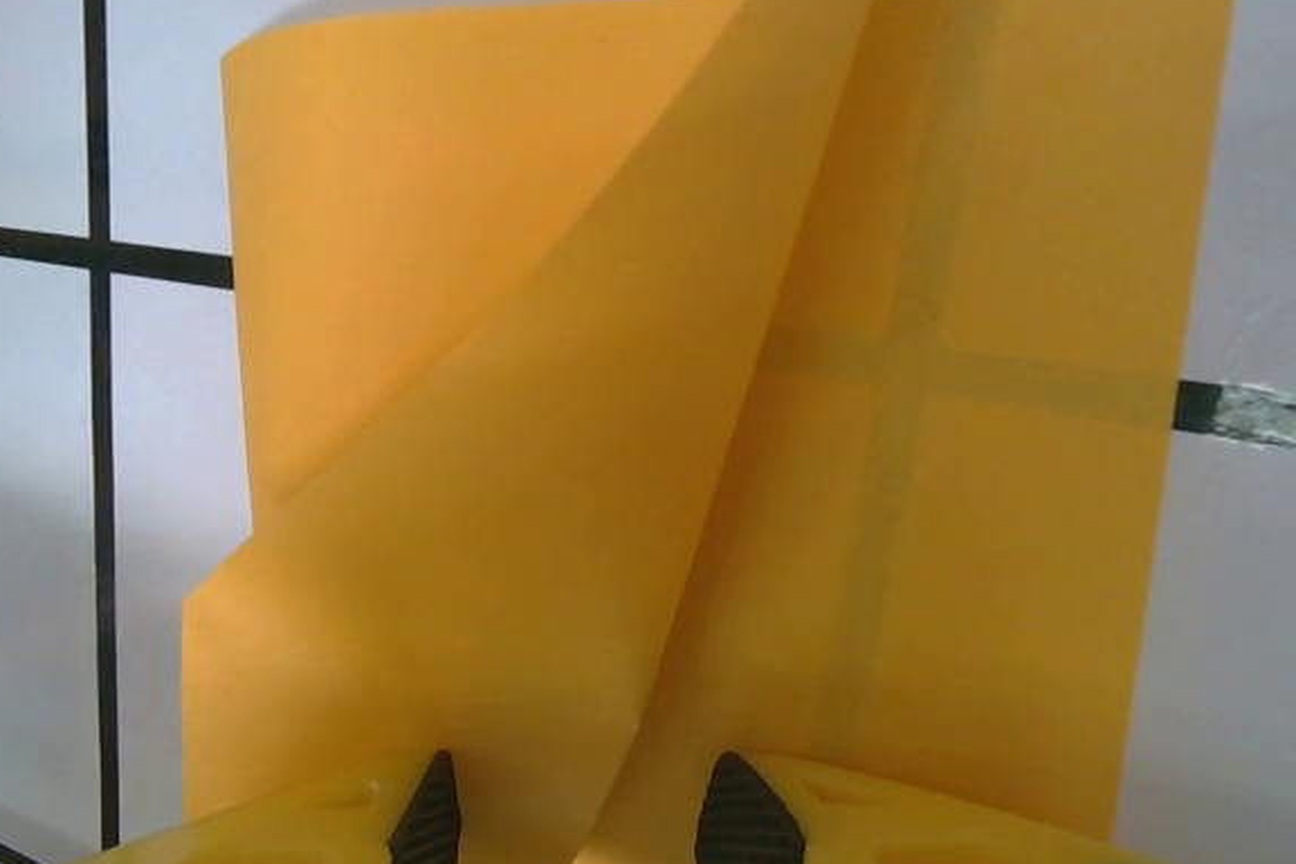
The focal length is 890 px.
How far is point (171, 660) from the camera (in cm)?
12.2
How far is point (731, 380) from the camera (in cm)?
8.0
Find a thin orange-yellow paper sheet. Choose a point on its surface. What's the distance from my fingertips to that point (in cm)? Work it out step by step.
Where the fingertips would meet: at (596, 792), depth: about 9.3 cm
Thin orange-yellow paper sheet: at (825, 221), depth: about 7.8 cm
Ahead = object depth - fingertip depth = 7.8 - 9.3 = -1.5 cm
Right of the fingertips: about 2.0 cm
Down from the fingertips: about -5.6 cm
Straight-line distance = sqrt(ahead^2 + right^2 + down^2) = sqrt((-1.5)^2 + 2.0^2 + (-5.6)^2) = 6.1 cm
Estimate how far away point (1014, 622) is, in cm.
7.7
